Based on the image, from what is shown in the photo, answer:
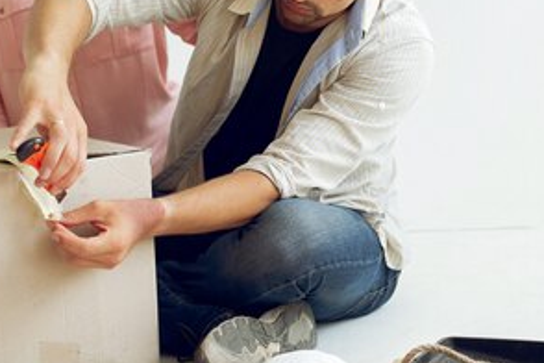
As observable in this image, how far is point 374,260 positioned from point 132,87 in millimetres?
628

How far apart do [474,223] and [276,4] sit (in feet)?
4.08

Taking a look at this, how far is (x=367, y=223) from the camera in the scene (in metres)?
2.28

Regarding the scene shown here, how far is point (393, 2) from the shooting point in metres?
2.21

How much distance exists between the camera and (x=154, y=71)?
258cm

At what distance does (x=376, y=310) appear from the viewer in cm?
247

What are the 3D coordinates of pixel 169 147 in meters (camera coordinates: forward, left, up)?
(2.33, 0.18, 0.06)

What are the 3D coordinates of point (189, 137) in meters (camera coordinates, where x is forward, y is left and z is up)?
(2.29, 0.14, 0.07)

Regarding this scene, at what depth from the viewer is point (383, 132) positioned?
84.5 inches

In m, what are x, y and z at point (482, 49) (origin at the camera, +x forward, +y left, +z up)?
(3.21, -0.51, 0.32)

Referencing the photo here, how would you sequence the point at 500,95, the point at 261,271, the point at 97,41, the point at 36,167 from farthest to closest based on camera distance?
the point at 500,95 > the point at 97,41 > the point at 261,271 > the point at 36,167

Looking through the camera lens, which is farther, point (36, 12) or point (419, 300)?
point (419, 300)

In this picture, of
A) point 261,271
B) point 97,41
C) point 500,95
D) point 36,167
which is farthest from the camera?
point 500,95

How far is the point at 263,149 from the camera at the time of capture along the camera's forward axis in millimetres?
2297

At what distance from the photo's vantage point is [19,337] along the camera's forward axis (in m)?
1.84

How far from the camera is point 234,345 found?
6.70 ft

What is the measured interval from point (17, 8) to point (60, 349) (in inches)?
34.0

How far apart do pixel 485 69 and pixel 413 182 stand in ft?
1.07

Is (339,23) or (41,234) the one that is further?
(339,23)

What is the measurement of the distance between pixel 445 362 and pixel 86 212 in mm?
592

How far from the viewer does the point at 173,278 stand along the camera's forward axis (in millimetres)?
2292

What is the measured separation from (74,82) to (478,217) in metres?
1.18
